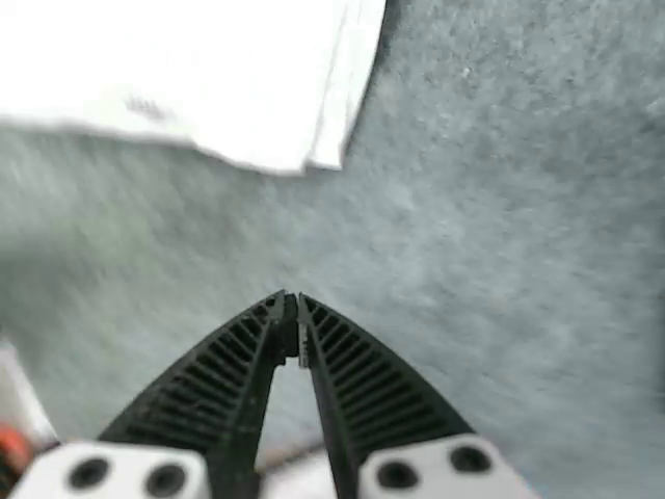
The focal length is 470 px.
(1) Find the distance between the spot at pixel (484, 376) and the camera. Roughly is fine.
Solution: 0.24 m
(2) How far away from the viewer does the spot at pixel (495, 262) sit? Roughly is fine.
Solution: 0.21 m
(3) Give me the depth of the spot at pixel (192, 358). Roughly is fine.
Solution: 0.10 m
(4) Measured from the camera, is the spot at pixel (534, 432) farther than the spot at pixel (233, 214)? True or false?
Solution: True
